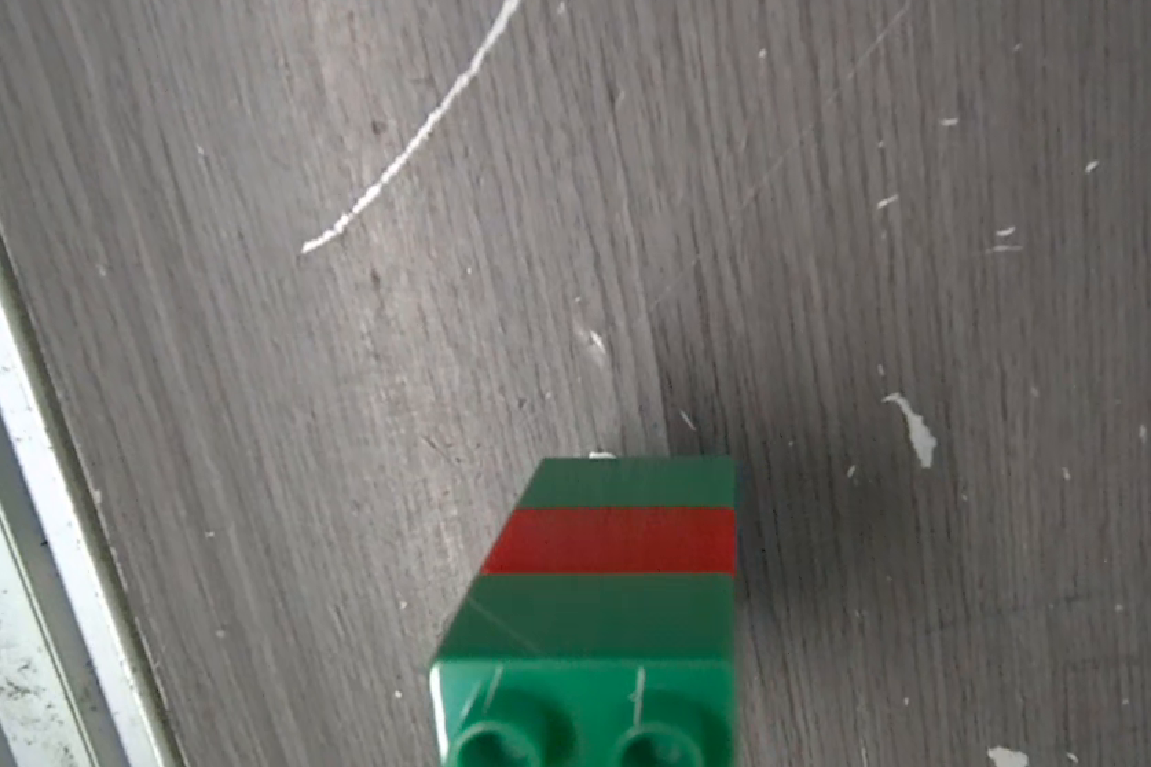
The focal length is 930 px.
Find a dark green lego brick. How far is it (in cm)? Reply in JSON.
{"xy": [582, 671], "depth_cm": 9.0}
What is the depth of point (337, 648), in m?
0.21
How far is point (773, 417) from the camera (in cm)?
18.2
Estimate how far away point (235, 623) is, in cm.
21.1
